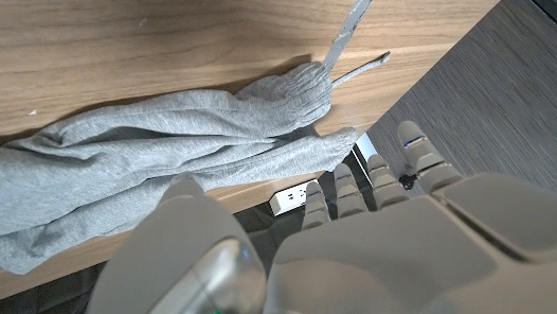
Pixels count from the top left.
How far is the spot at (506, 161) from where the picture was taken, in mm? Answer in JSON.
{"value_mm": 1101}
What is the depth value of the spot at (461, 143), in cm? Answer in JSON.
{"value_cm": 120.7}
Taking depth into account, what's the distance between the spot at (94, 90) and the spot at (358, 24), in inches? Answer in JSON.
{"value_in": 8.7}
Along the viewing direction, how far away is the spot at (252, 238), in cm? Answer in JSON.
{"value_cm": 62.6}
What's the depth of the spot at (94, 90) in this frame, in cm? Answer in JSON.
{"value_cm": 16.9}
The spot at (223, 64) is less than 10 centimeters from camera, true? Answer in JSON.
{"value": false}
